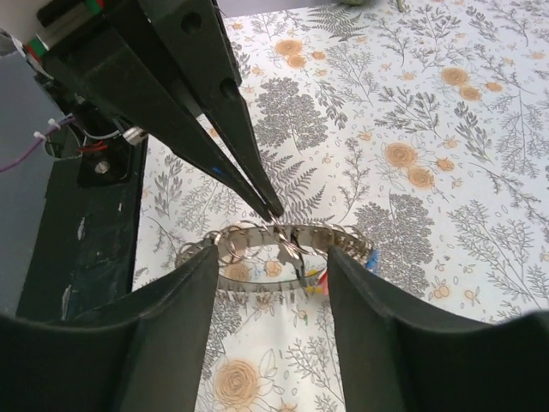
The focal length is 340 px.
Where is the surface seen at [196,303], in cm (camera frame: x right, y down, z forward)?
(-2.5, 3.0, 10.9)

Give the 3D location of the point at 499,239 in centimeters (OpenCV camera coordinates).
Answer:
(24.5, 3.2, 36.3)

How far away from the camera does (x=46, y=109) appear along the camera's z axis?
53.2cm

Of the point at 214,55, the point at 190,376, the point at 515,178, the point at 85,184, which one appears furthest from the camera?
the point at 85,184

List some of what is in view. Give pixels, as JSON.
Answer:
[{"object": "keyring", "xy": [339, 236]}]

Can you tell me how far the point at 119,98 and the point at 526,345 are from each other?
5.32 inches

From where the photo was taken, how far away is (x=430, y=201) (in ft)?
1.290

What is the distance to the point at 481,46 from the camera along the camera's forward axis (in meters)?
0.532

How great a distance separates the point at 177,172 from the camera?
443 millimetres

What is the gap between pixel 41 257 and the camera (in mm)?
393

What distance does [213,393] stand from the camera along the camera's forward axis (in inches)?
12.06

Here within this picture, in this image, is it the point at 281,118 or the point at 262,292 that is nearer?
the point at 262,292

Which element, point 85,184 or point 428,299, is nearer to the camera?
point 428,299

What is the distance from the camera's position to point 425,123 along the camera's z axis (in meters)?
0.456

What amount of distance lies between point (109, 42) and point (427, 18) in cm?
63.3

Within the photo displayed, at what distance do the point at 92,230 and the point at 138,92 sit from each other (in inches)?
13.24

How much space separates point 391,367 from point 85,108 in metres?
0.464

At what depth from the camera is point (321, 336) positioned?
1.068ft
